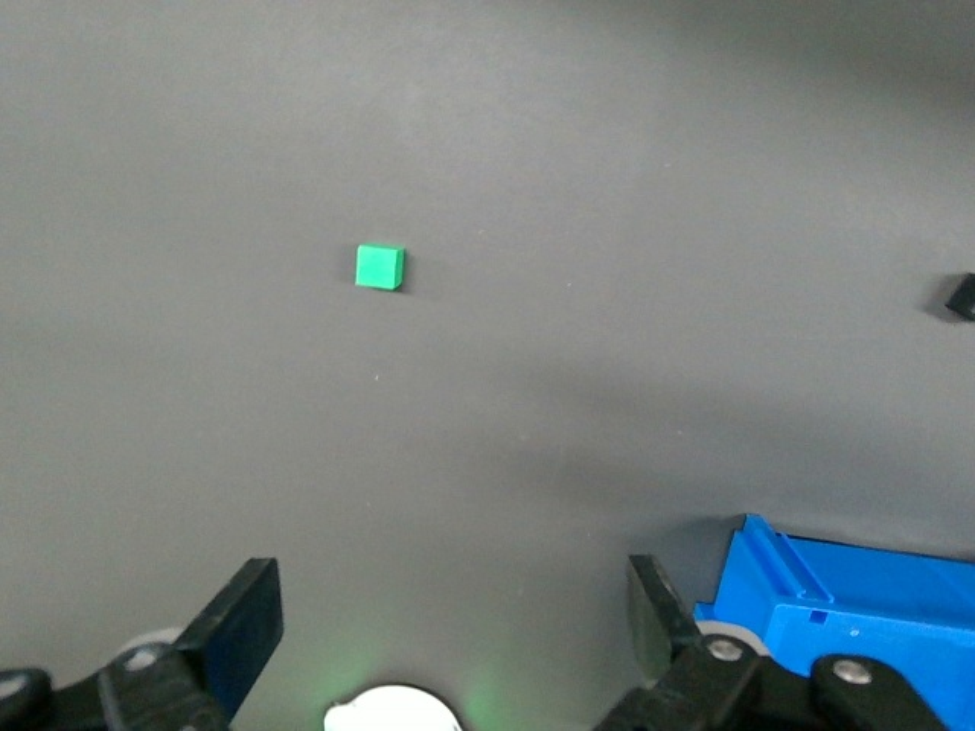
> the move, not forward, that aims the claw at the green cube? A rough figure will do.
Left: 4 in and up: 5 in
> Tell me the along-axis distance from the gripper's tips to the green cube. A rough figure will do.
15 in
